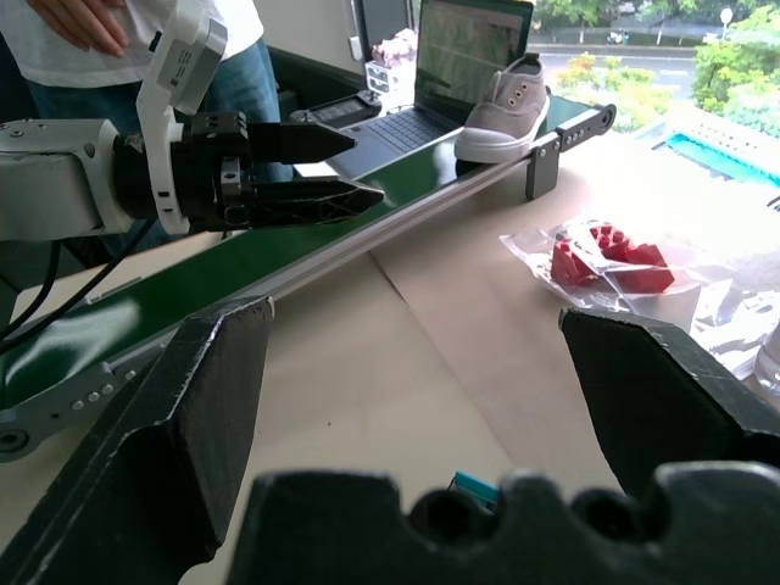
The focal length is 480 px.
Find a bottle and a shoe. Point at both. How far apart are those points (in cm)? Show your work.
Bottle: at (770, 378), depth ≈ 31.3 cm
Shoe: at (500, 131), depth ≈ 48.8 cm
Gap across the image ≈ 25.8 cm
Depth gap = 48.8 − 31.3 = 17.5 cm
Distance = √(gap across the image² + depth gap²) = √(25.8² + 17.5²) = 31.2 cm
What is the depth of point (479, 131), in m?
0.486
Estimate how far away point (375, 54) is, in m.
1.077
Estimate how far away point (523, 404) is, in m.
0.349
